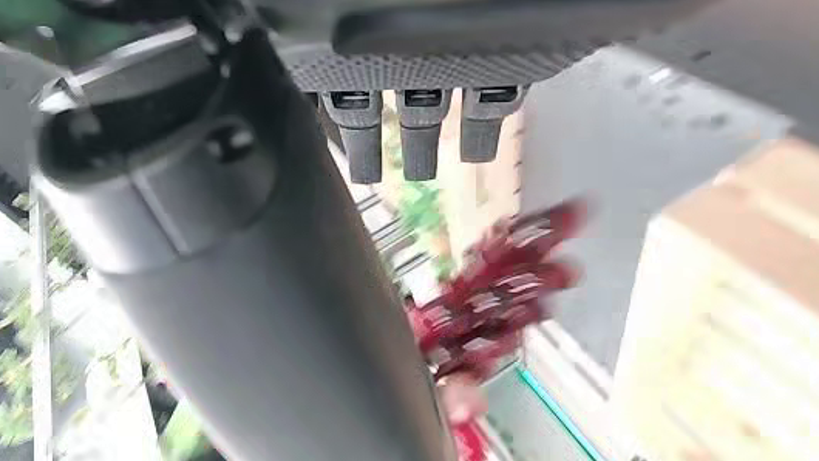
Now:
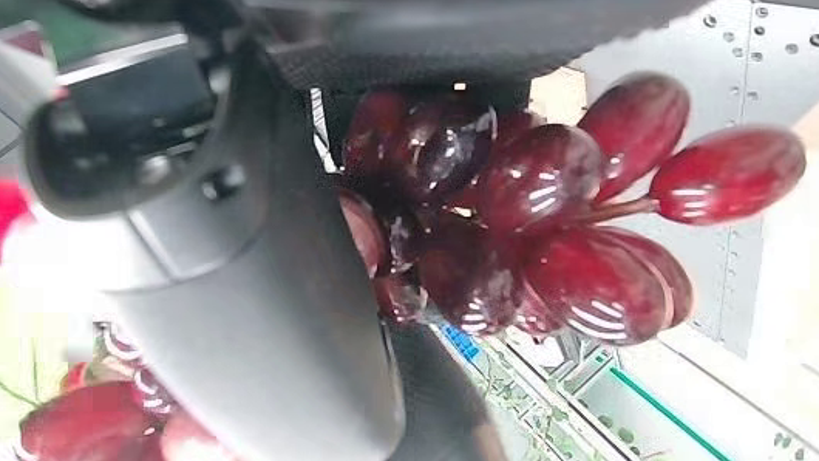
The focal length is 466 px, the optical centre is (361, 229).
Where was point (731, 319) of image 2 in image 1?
[612, 349]
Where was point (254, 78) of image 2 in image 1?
on the gripper
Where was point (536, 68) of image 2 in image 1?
on the gripper
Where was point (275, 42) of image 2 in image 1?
on the gripper
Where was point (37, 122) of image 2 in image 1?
on the gripper
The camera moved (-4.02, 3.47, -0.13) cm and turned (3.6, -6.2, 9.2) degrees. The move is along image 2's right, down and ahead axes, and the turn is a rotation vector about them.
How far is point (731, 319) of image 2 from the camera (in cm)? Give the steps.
Match in image 1: (612, 349)
Lens distortion: small
Without the rotation = (612, 349) rotated by (-3.6, 6.2, -9.2) degrees = (707, 340)
Shift in x = 707 − 731 = -24 px
Pixels from centre = 707 − 361 = 346 px
Depth = (focal length × move right − pixels from centre × move ahead) / shift = (466 × (-4.02) − 346 × (-0.13)) / (-24) = (-1873.32 − (-44.98)) / (-24) = -1828.34 / (-24) = 76.2 cm
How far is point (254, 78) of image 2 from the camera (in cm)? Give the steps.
Match in image 1: it moves with the camera, so can't triangulate
Depth by eye ≈ 5.5 cm
